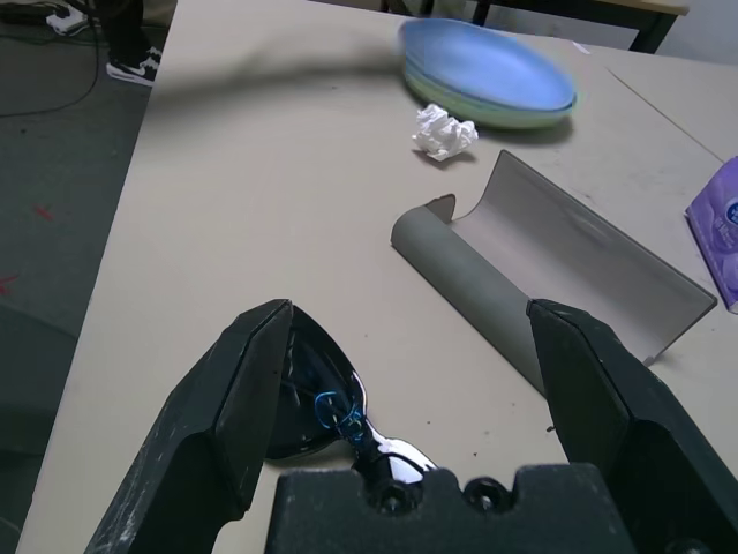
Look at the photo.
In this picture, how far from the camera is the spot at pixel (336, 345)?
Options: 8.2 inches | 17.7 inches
8.2 inches
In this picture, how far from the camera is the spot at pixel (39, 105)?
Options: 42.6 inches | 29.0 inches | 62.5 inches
62.5 inches
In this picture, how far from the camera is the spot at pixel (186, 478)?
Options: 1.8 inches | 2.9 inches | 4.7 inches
2.9 inches
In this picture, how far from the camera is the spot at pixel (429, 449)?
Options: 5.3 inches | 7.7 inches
7.7 inches
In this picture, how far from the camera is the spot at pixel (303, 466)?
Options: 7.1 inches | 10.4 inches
7.1 inches
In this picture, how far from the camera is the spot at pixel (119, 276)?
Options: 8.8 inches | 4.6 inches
8.8 inches
